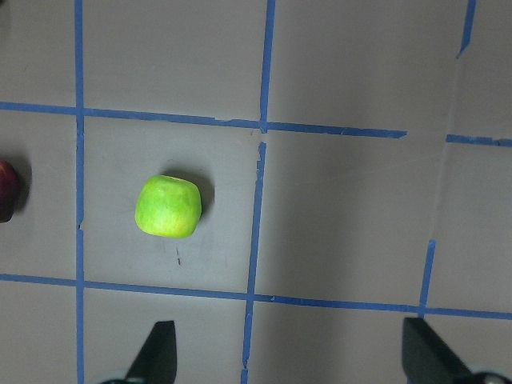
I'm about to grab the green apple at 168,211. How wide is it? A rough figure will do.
approx. 0.08m

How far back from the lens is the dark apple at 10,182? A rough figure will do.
approx. 0.47m

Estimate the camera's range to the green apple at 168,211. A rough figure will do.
approx. 0.43m

